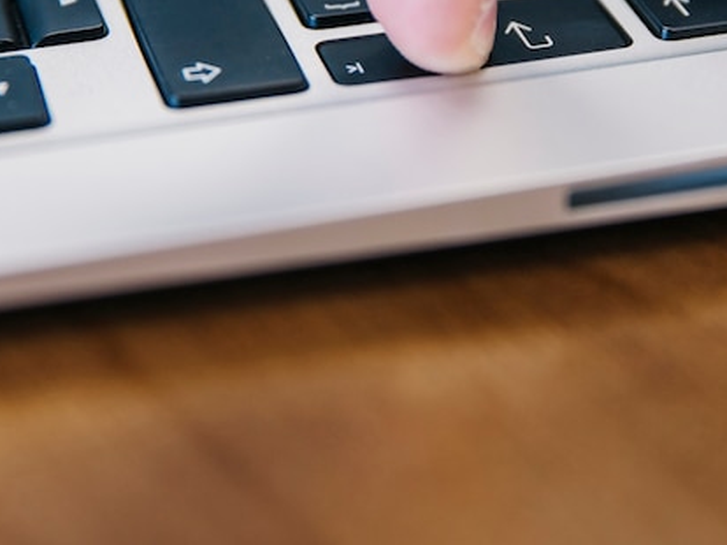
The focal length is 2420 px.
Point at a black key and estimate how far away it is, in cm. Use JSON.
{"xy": [511, 37], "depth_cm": 28.6}
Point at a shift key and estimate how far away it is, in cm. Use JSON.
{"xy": [204, 27], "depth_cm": 28.6}
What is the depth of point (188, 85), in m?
0.275
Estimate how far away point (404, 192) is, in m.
0.259
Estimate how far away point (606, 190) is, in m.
0.268
